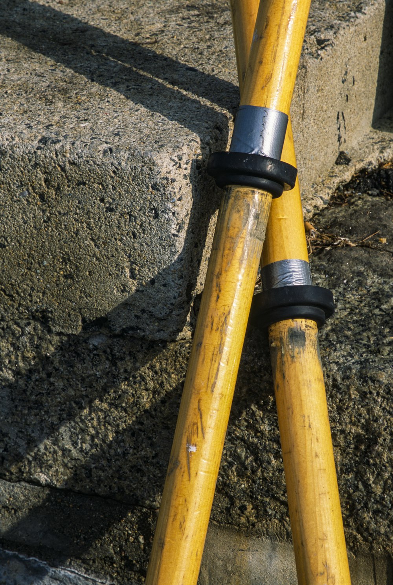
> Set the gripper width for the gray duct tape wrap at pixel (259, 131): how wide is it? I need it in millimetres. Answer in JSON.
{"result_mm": 45}
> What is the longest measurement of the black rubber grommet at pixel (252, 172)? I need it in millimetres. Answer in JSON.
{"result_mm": 76}
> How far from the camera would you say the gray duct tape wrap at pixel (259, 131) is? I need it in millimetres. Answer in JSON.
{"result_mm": 689}
